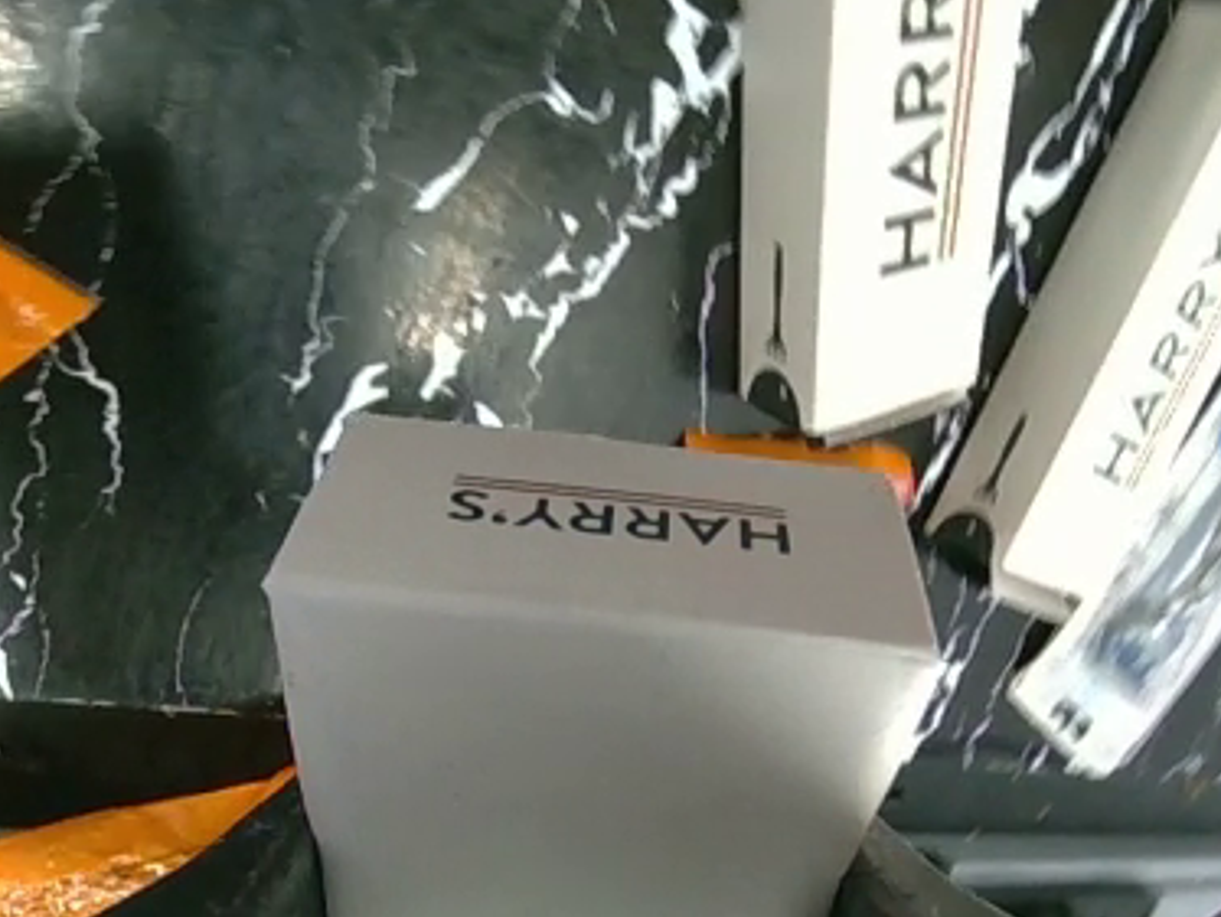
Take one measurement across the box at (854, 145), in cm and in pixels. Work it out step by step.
True size ≈ 6.1 cm
Endpoints: (746, 144), (1004, 147)
Apparent size = √((1004 − 746)² + (147 − 144)²) = 258 px
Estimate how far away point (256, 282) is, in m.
0.247
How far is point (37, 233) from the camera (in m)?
0.222
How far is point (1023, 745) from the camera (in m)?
0.486
